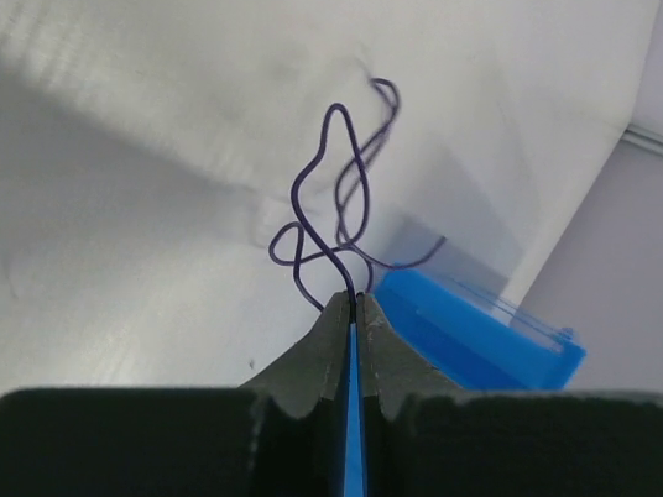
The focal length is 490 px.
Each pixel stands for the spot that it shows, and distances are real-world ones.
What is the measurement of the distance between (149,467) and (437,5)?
7.54 inches

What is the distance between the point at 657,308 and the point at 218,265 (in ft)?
3.108

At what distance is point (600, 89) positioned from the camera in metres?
0.491

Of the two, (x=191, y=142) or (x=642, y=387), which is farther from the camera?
(x=642, y=387)

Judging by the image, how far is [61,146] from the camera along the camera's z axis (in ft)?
0.339

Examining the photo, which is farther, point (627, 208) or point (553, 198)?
point (627, 208)

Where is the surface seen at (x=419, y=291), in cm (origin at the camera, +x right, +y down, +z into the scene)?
(5.0, 2.4, 27.2)

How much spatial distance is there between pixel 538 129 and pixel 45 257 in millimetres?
370

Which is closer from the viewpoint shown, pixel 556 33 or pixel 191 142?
pixel 191 142

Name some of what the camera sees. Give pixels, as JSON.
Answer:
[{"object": "dark purple wire", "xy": [345, 189]}]

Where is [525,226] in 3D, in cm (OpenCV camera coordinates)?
(22.5, -2.5, 55.1)

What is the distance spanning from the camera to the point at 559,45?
31.7 cm

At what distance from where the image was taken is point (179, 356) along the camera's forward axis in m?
0.171

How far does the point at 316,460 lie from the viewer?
51mm

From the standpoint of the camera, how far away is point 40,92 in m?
0.095

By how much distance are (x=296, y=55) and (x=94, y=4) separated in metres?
0.058

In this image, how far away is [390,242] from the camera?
0.264m

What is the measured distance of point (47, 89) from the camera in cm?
9.6
